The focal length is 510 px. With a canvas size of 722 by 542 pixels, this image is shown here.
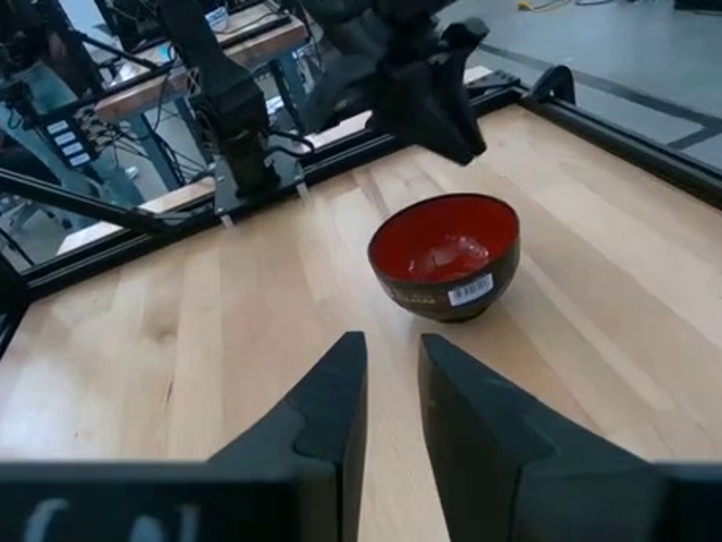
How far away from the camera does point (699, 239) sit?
396 millimetres

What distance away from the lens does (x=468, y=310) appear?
1.216ft

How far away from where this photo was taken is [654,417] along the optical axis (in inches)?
11.63

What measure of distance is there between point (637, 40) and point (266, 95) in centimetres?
259.5

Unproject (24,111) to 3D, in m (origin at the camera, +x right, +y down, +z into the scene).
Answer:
(-1.250, -0.592, 1.852)

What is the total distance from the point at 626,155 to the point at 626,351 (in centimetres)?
25.8

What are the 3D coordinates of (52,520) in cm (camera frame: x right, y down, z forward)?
(-2.2, 1.8, 3.5)

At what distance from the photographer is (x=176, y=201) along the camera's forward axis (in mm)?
802

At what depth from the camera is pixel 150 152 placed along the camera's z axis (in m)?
1.990

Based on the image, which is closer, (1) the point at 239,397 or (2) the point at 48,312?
(1) the point at 239,397

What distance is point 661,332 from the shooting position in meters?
0.340

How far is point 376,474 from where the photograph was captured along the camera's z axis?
1.048 ft

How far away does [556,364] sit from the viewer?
34.6 centimetres

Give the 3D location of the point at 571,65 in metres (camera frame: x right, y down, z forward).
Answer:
(1.394, -1.364, 3.403)

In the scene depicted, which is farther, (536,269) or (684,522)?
(536,269)

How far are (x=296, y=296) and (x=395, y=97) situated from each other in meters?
0.224

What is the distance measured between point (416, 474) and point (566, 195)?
1.050ft

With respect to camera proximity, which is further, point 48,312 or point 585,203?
point 48,312

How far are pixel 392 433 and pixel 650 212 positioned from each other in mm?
294

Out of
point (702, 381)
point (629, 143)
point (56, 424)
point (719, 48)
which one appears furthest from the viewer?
point (719, 48)

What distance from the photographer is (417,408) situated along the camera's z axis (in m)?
0.351

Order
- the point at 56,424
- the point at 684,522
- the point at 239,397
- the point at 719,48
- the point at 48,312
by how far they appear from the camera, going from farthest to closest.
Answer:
the point at 719,48, the point at 48,312, the point at 56,424, the point at 239,397, the point at 684,522

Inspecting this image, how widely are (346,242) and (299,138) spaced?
281mm
